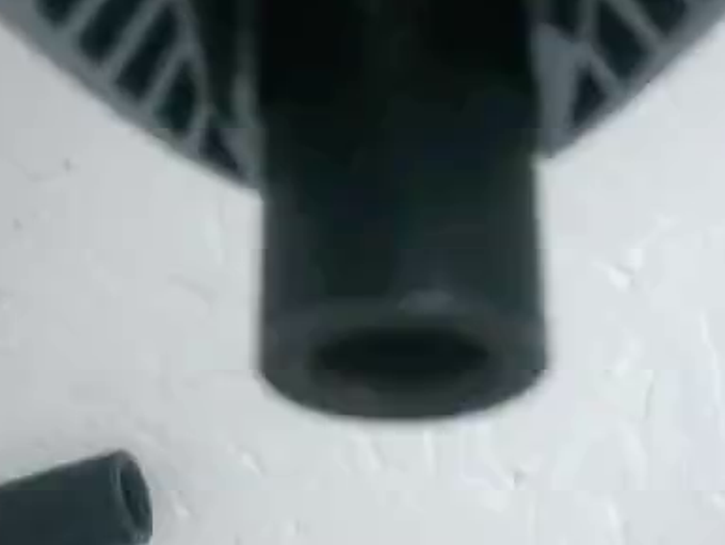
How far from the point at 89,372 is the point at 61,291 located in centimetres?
3.2

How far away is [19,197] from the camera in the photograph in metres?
0.309

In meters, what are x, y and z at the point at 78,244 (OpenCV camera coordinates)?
(-0.105, -0.011, 0.308)

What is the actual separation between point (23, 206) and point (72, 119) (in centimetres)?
3.7

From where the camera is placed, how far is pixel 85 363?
30.5cm

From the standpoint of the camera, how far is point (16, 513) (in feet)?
0.905

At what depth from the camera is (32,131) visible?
12.27 inches

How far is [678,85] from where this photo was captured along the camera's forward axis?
1.048 ft

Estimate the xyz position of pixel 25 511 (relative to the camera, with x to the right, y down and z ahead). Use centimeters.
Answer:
(-11.2, 8.0, 27.6)

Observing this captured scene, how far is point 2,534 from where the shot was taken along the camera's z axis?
0.275m

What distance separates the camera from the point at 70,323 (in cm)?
30.6

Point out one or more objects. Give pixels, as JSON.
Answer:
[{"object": "black sleeve", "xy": [398, 234]}]

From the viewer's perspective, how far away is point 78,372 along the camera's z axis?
0.999ft
